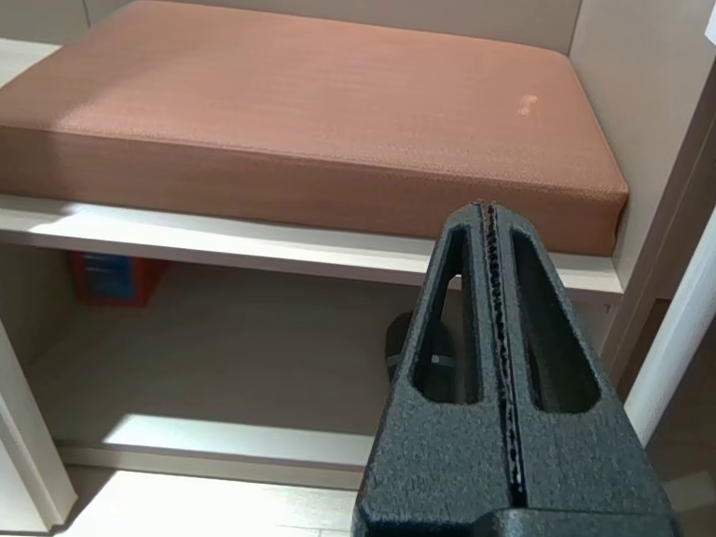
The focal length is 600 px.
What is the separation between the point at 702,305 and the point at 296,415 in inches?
22.81

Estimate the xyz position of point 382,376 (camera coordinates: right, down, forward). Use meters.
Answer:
(0.042, 0.168, 0.933)

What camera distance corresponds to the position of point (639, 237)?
1.818ft

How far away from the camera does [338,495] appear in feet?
2.797

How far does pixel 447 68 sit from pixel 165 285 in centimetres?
60.1

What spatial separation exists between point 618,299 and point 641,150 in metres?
0.152

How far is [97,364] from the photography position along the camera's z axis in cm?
93.5

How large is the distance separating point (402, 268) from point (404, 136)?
0.468 feet

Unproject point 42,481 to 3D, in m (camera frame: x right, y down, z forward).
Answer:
(-0.367, 0.251, 0.748)

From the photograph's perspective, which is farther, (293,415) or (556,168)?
(293,415)

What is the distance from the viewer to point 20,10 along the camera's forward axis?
974mm

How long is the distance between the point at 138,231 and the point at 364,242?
22.9cm

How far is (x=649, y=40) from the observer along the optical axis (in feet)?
1.847

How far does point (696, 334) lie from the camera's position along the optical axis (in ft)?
1.651

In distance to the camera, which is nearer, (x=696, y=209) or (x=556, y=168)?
(x=696, y=209)

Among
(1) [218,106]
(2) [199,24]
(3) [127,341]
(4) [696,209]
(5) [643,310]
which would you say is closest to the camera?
(4) [696,209]

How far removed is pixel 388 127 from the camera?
2.103 feet

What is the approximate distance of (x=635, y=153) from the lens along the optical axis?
57.7 centimetres

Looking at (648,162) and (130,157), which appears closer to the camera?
(648,162)

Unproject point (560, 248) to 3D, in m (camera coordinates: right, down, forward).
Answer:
(0.219, -0.021, 0.621)

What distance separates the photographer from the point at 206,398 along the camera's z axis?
89.9 cm

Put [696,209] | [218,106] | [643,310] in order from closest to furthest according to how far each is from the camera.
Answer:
[696,209], [643,310], [218,106]

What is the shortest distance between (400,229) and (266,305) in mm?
457
